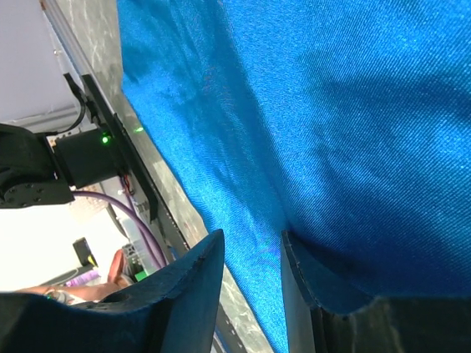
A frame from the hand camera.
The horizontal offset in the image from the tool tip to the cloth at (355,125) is 3.1 cm to the right.
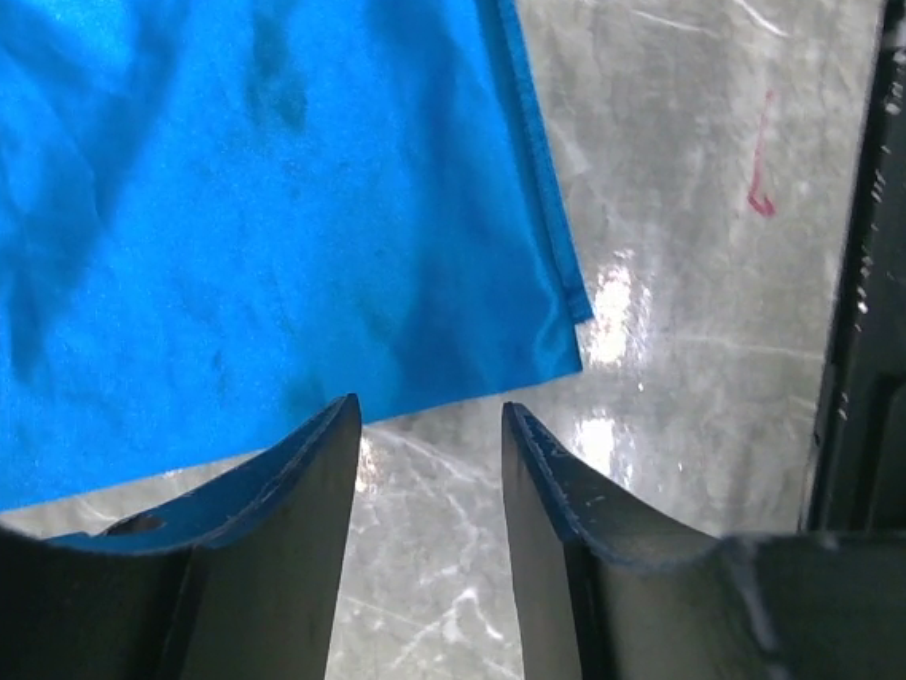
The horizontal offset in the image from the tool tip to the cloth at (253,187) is 6.3 cm to the left.
